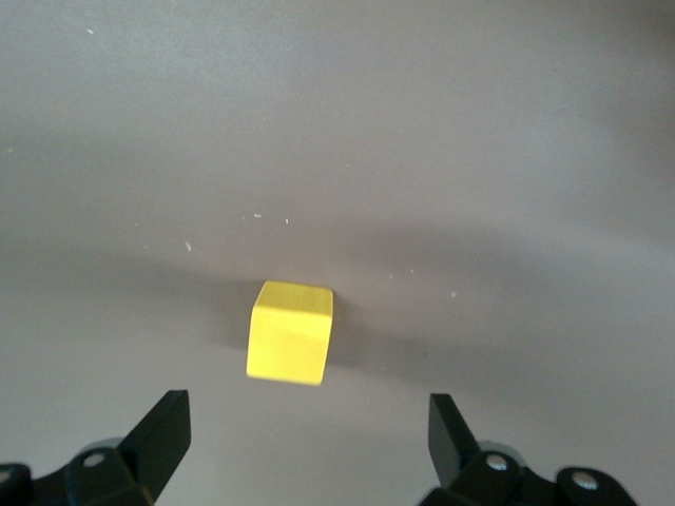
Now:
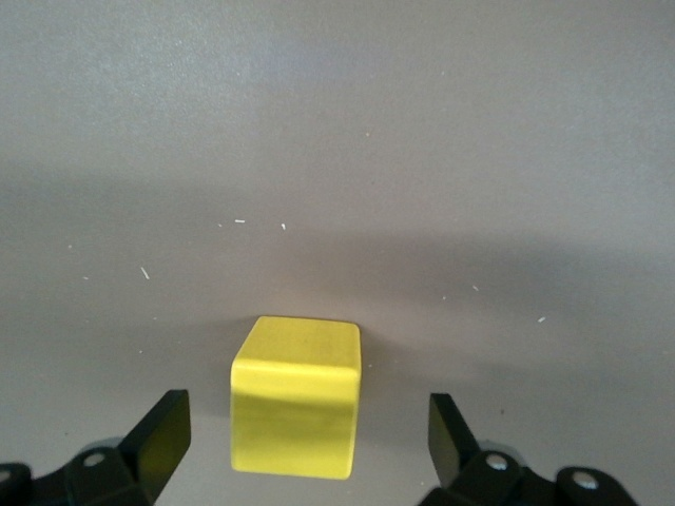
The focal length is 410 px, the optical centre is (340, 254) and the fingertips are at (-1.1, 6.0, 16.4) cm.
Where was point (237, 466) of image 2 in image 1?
[251, 372]
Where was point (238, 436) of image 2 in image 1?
[252, 354]
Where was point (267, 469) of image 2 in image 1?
[270, 375]
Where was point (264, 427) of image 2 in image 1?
[269, 349]
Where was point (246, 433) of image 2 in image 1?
[257, 352]
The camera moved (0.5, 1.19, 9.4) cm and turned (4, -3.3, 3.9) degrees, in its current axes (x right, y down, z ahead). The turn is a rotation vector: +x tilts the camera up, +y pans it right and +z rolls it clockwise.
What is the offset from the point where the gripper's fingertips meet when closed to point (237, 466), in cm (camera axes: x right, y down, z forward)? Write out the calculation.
Same point in image 1: (251, 372)
Lens distortion: small
With the camera's turn undone = (251, 372) rotated by (-4, 3.3, -3.9) degrees = (283, 407)
Disparity in y = 407 - 466 = -59 px
Pixels from centre = 407 - 254 = 153 px
Depth = (focal length * move down - pixels from centre * move ahead) / disparity = (410 * 1.19 - 153 * 9.4) / (-59) = (487.9 - 1438.2) / (-59) = -950.3 / (-59) = 16.1 cm
Right of the camera = (x - centre x) * depth / focal length = (237 - 340) * 16.1 / 410 = -4.0 cm
Down from the camera = (y - centre y) * depth / focal length = (466 - 254) * 16.1 / 410 = 8.3 cm
Offset = (right, down, depth) - fingertips = (-4.0, 8.3, 16.1) - (-1.1, 6.0, 16.4) = (-2.9, 2.3, -0.3) cm
Would closing now pinch that exact spot? no
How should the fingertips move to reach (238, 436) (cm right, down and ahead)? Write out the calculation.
Same point in image 1: (252, 354)
Lens distortion: small
With the camera's turn undone = (252, 354) rotated by (-4, 3.3, -3.9) degrees = (283, 389)
Disparity in y = 389 - 436 = -47 px
Pixels from centre = 389 - 254 = 135 px
Depth = (focal length * move down - pixels from centre * move ahead) / disparity = (410 * 1.19 - 135 * 9.4) / (-47) = (487.9 - 1269) / (-47) = -781.1 / (-47) = 16.6 cm
Right of the camera = (x - centre x) * depth / focal length = (238 - 340) * 16.6 / 410 = -4.1 cm
Down from the camera = (y - centre y) * depth / focal length = (436 - 254) * 16.6 / 410 = 7.4 cm
Offset = (right, down, depth) - fingertips = (-4.1, 7.4, 16.6) - (-1.1, 6.0, 16.4) = (-3.0, 1.4, 0.2) cm
Would closing now pinch that exact spot? maybe
